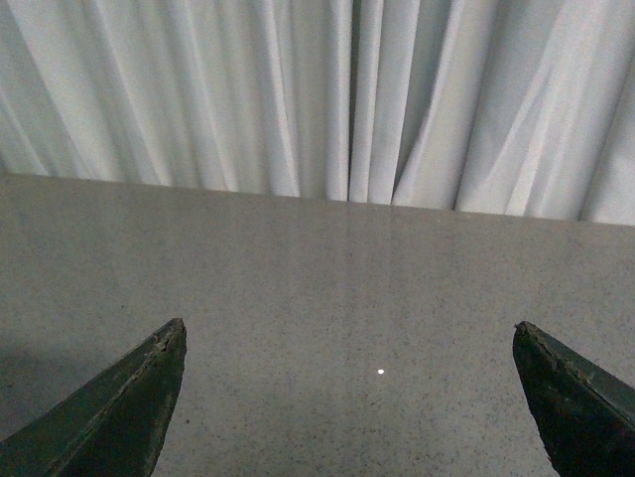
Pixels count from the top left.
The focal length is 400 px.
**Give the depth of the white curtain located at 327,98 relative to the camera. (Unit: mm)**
600 mm from the camera.

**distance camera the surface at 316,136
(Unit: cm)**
Roughly 65.7 cm.

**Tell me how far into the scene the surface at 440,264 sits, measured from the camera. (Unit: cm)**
About 52.2 cm from the camera.

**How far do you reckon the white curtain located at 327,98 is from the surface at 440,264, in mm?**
I get 298 mm.

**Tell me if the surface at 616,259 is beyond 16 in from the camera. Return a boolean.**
true

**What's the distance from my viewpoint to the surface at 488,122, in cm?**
Looks like 54.3 cm.

